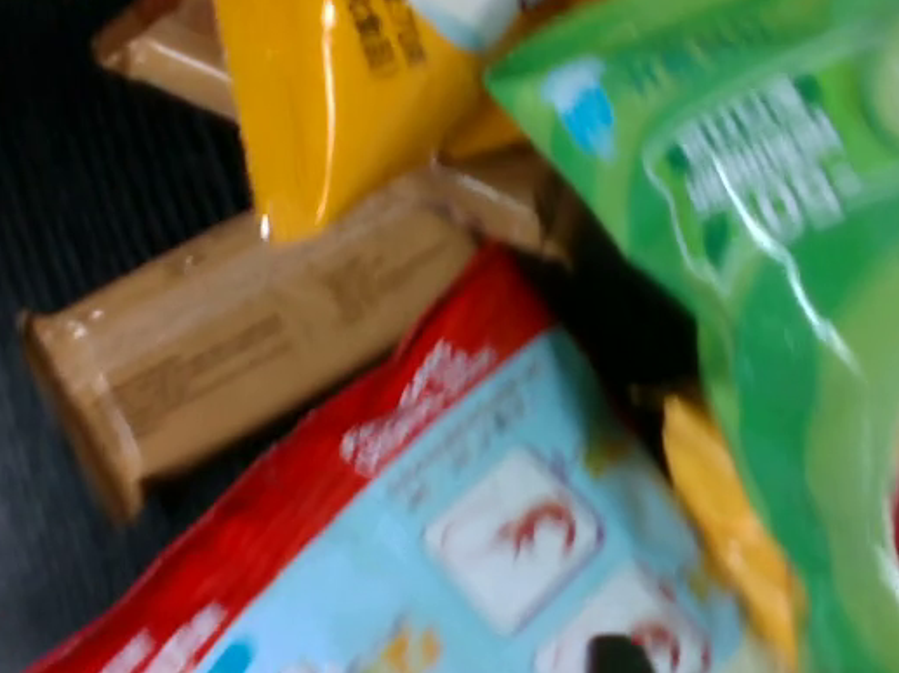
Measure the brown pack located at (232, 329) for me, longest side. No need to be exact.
116 mm

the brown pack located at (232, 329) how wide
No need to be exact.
55 mm

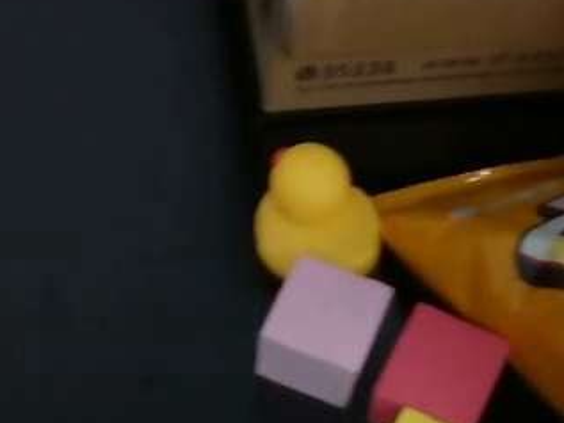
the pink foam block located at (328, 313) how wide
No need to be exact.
38 mm

